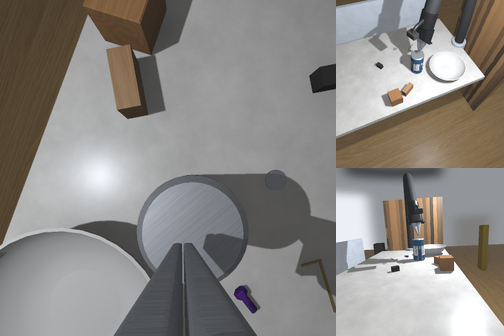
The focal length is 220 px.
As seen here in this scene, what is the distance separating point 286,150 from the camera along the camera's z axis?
0.24m

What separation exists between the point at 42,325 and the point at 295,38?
424 millimetres

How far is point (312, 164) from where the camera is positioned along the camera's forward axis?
0.23 metres

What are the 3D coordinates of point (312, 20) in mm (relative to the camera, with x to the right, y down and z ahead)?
(162, -167, 239)

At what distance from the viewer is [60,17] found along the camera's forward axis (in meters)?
0.99

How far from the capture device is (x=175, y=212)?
0.13 m

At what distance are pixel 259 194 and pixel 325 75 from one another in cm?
14.0

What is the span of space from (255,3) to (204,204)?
253 mm

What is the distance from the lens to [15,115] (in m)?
1.00

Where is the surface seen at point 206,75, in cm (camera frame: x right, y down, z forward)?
(4.5, -10.4, 25.0)

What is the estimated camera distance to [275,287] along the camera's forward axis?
0.23 meters

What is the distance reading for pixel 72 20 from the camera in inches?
38.73

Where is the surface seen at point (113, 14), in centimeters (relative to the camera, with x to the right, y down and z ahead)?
(-4.9, -13.8, 20.6)

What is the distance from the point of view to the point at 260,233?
0.783ft

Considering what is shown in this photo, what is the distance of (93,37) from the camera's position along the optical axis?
266 mm

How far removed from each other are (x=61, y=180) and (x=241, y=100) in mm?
223

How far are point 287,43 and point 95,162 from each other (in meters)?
0.26
